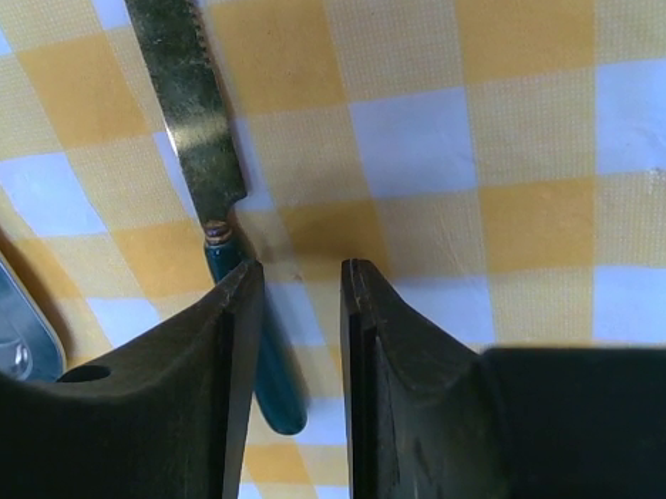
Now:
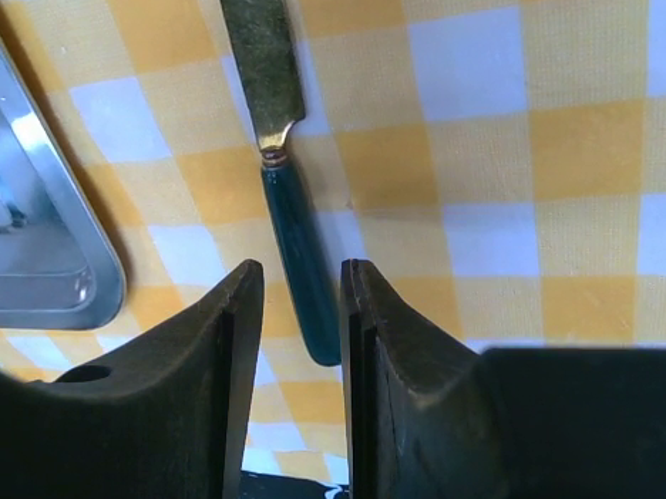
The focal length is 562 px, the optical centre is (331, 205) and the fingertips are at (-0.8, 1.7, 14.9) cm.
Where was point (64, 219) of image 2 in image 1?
out of view
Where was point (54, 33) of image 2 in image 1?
out of view
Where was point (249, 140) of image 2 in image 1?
[189, 214]
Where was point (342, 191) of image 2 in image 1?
[290, 264]
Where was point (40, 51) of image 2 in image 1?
out of view
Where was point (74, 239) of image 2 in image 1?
[4, 312]
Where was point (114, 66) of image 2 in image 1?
[39, 140]
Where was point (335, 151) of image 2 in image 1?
[280, 225]
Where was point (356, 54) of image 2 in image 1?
[297, 132]
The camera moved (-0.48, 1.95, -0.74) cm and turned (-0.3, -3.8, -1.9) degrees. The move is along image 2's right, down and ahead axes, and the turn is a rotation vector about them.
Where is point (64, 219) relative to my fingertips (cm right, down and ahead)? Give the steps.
Same point in image 1: out of view, so can't triangulate
Depth ≈ 18.7 cm
Right of the camera = (x − centre x) × depth ÷ focal length = (64 − 331) × 18.7 ÷ 562 = -8.9 cm
Down from the camera = (y − centre y) × depth ÷ focal length = (219 − 205) × 18.7 ÷ 562 = 0.5 cm
From the fingertips = (right, down, depth) − fingertips = (-8.9, 0.5, 18.7) − (-0.8, 1.7, 14.9) = (-8.1, -1.2, 3.8) cm
Would closing now pinch that exact spot? no
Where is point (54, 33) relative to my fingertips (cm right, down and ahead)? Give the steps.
Same point in image 1: out of view, so can't triangulate
Depth ≈ 15.6 cm
Right of the camera = (x − centre x) × depth ÷ focal length = (54 − 331) × 15.6 ÷ 562 = -7.7 cm
Down from the camera = (y − centre y) × depth ÷ focal length = (33 − 205) × 15.6 ÷ 562 = -4.8 cm
From the fingertips = (right, down, depth) − fingertips = (-7.7, -4.8, 15.6) − (-0.8, 1.7, 14.9) = (-6.9, -6.5, 0.7) cm
Would closing now pinch that exact spot? no
